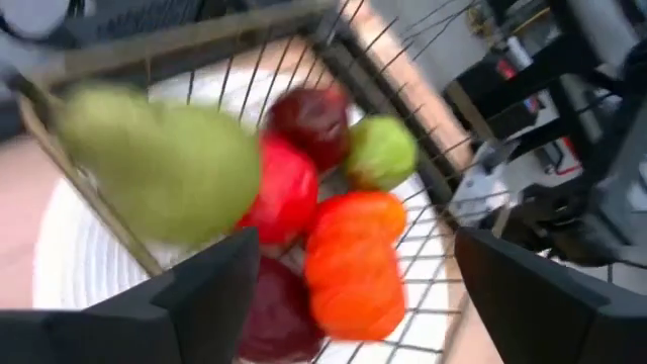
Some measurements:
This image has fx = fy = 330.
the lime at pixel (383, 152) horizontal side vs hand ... Right
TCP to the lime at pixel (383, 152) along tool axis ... 18.3 centimeters
